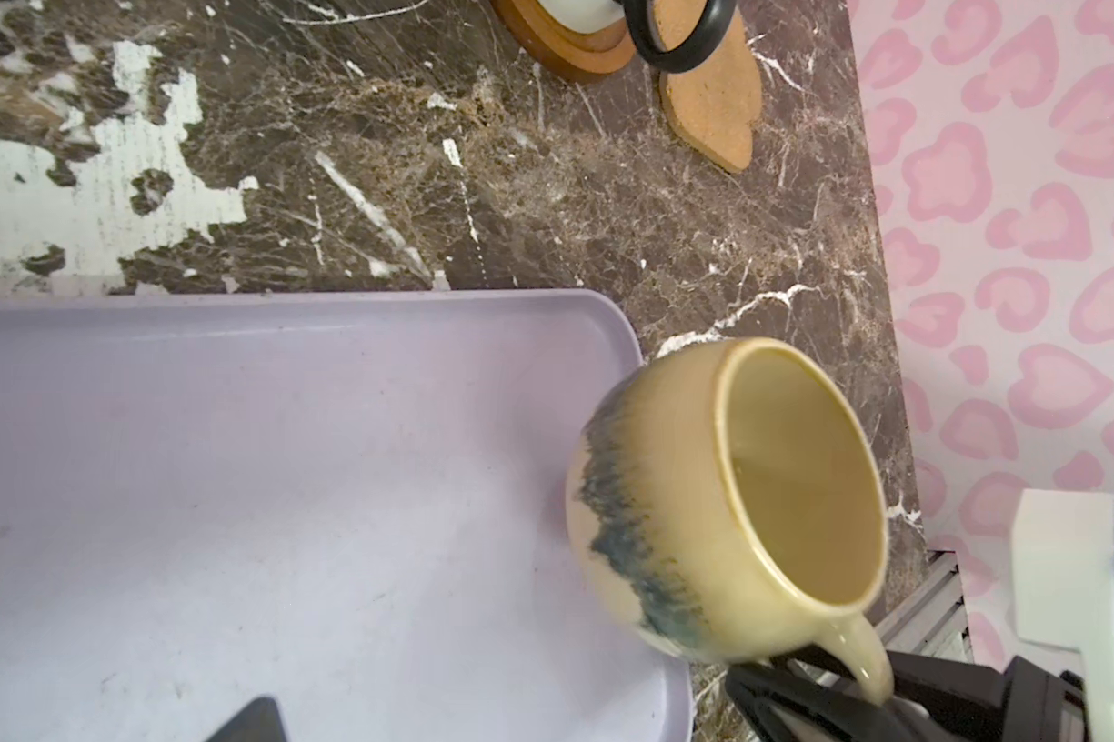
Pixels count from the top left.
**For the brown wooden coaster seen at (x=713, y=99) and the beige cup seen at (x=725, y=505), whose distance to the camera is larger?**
the brown wooden coaster

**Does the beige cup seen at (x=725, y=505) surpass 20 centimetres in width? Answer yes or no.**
no

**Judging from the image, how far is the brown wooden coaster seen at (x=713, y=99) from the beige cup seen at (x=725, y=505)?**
about 304 millimetres

